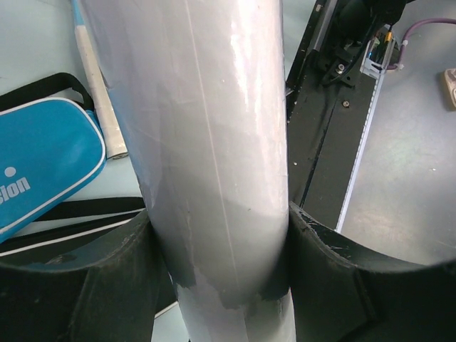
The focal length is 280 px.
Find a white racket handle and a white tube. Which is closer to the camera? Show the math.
White racket handle: pixel (116, 149), depth ≈ 31.0 cm
White tube: pixel (192, 68), depth ≈ 7.2 cm
Comparison: 7.2 < 31.0
Closer to the camera: white tube
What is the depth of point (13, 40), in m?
0.324
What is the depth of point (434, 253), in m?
0.429
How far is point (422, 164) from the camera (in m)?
0.448
